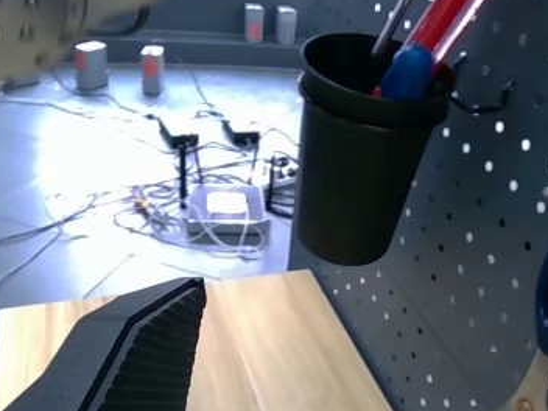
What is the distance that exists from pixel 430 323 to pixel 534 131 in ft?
0.601

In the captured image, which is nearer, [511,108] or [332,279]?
[511,108]

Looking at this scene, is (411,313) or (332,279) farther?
(332,279)

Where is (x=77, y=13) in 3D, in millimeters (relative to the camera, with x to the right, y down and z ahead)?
(-68, -67, 227)

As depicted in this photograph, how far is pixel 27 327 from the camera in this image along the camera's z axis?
53.1 cm

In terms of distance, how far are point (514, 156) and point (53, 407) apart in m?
0.288

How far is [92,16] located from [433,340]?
0.310m

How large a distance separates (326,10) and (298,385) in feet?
1.094

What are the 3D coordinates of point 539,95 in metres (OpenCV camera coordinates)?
(0.129, -0.054, 0.287)

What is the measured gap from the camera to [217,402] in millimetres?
468

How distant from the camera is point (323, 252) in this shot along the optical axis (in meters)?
0.395

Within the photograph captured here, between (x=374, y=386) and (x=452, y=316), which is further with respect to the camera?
(x=374, y=386)

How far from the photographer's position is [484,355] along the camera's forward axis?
1.187 feet

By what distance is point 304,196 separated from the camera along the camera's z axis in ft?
1.229

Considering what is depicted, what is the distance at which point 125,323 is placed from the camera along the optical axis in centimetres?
8.0

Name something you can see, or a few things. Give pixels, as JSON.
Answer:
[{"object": "black cup", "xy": [352, 147]}, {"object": "red-handled screwdriver", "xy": [444, 10]}]

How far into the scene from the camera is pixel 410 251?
0.447 metres

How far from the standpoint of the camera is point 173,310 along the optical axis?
0.295ft
